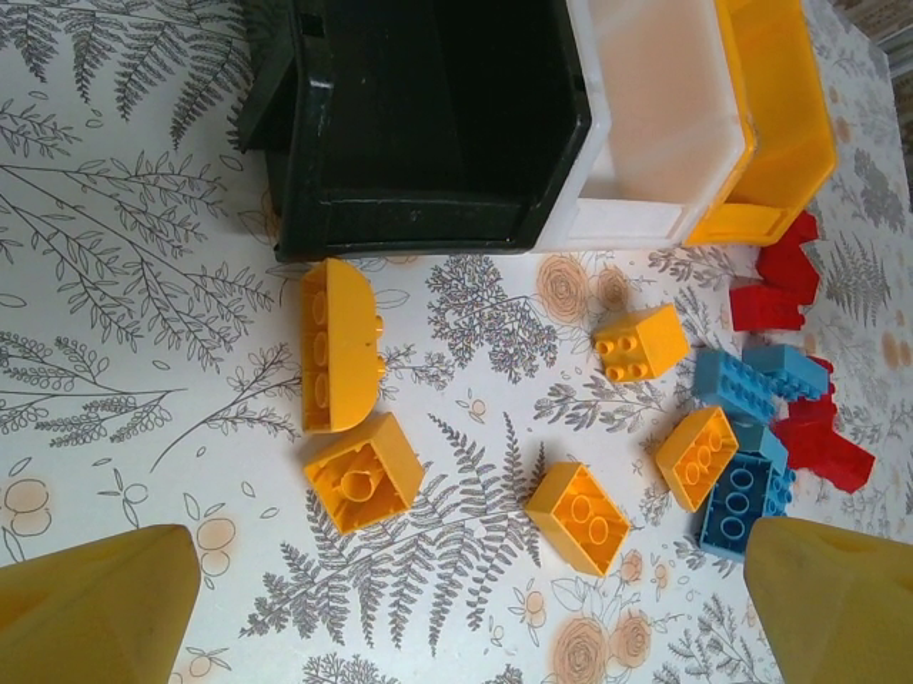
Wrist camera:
Input: So is the black plastic bin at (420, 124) closer to the fingertips, or the orange lego at (578, 519)?
Output: orange lego
